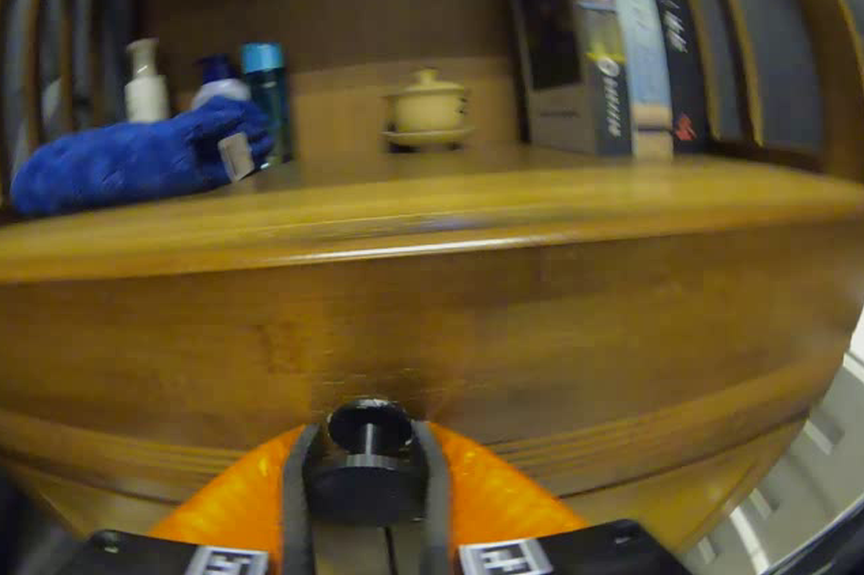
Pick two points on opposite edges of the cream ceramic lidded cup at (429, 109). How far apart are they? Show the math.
Actual size ≈ 7.2 cm
Opposite edges: (388, 113), (466, 106)
Apparent size = sqrt((466 - 388)^2 + (113 - 106)^2) = 78 px
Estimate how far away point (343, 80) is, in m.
0.454
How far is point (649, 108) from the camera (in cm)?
25.1
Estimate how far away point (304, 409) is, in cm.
14.3
